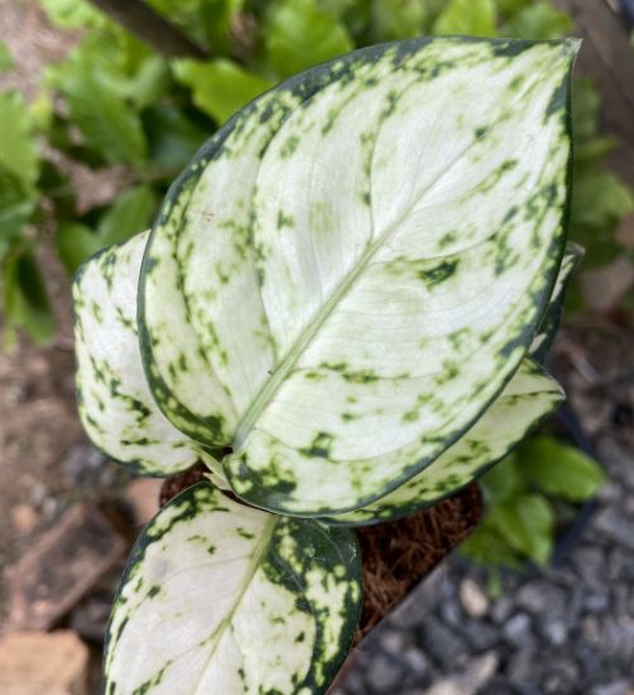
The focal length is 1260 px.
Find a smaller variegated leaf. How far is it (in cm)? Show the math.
Pixel: (121, 367)
Edge pixels: (96, 255), (144, 473)
Size in pixels = sqrt((144 - 96)^2 + (473 - 255)^2) = 223 px
Physical size: about 6.6 cm
Depth = focal length * physical size / size in pixels = 1260 * 6.6 / 223 = 37.3 cm
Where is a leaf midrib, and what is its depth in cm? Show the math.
Pixel: (340, 291)
Edge pixels: (234, 450), (537, 78)
Size in pixels = sqrt((537 - 234)^2 + (450 - 78)^2) = 480 px
Physical size: about 13.0 cm
Depth = focal length * physical size / size in pixels = 1260 * 13.0 / 480 = 34.1 cm
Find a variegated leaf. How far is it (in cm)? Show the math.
Pixel: (359, 265)
Edge pixels: (226, 474), (526, 42)
Size in pixels = sqrt((526 - 226)^2 + (474 - 42)^2) = 526 px
Physical size: about 13.5 cm
Depth = focal length * physical size / size in pixels = 1260 * 13.5 / 526 = 32.3 cm
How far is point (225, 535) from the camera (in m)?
0.37
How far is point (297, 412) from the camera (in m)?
0.34
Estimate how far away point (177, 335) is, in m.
0.34
